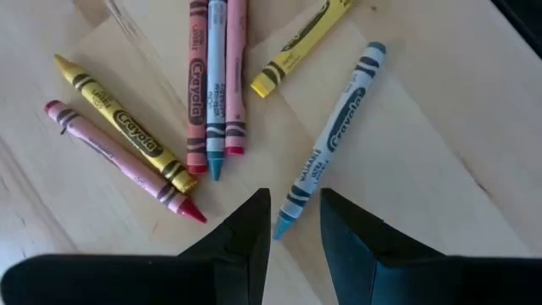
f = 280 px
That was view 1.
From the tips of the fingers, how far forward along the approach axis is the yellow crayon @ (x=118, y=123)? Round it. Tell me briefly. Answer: Roughly 1 in ahead of the tips.
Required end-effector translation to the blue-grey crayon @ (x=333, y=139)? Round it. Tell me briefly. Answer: 1 in to the right, 1 in up and 1 in forward.
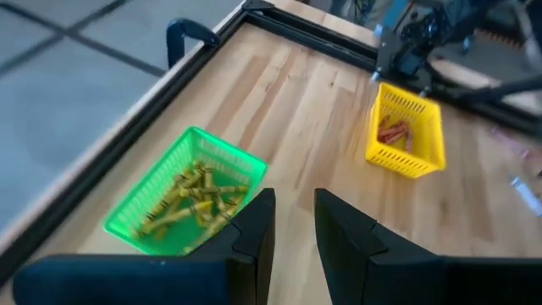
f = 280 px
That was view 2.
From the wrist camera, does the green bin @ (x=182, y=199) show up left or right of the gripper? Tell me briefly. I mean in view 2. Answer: Hmm, left.
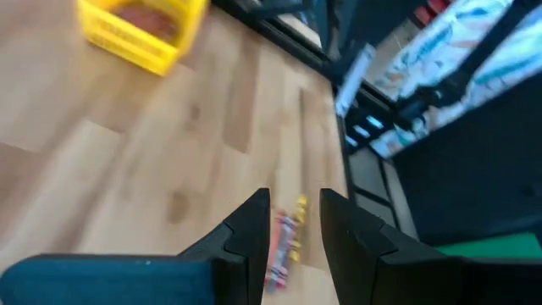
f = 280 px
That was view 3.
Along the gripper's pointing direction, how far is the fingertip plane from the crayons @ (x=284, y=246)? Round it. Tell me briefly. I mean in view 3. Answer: 6 in along the approach axis.
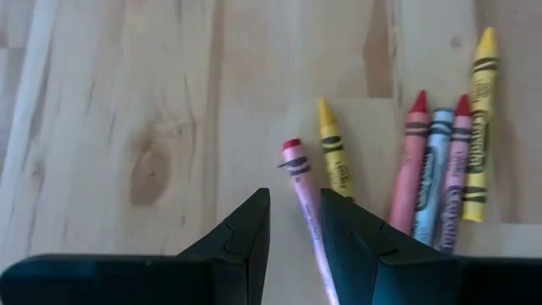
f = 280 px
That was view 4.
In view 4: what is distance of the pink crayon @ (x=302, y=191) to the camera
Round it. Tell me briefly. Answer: 5 in or so.
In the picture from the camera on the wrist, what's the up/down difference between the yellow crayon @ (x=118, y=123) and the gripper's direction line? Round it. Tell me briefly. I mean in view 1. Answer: 1 in up in the wrist view.
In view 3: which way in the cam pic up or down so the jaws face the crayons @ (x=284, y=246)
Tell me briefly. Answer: Down.
